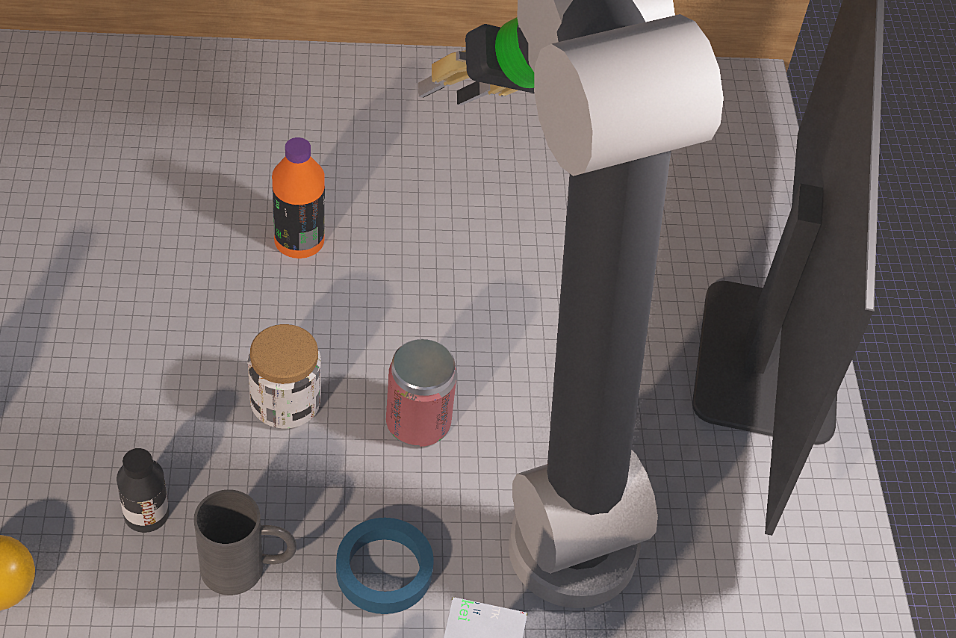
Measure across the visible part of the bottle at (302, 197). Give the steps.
Physical span ~ 6.1 cm
Endpoints: (272, 197), (324, 197)
Span in the image = 324 - 272 = 52 px
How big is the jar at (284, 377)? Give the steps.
Physical span ~ 11.9 cm
Endpoints: (284, 324), (284, 427)
Span in the image = 427 - 324 = 103 px
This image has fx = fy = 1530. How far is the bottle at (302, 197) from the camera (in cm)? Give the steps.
Depth = focal length * physical span / span in the image = 1530 * 6.1 / 52 = 179.5 cm
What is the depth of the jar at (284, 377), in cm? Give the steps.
Depth = focal length * physical span / span in the image = 1530 * 11.9 / 103 = 176.8 cm
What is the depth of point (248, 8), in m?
2.11
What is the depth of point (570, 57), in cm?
119.2
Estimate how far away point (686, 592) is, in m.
1.66
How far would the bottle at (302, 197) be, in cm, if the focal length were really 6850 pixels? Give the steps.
Depth = focal length * physical span / span in the image = 6850 * 6.1 / 52 = 803.6 cm
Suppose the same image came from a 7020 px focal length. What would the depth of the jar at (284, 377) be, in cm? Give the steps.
Depth = focal length * physical span / span in the image = 7020 * 11.9 / 103 = 811.0 cm
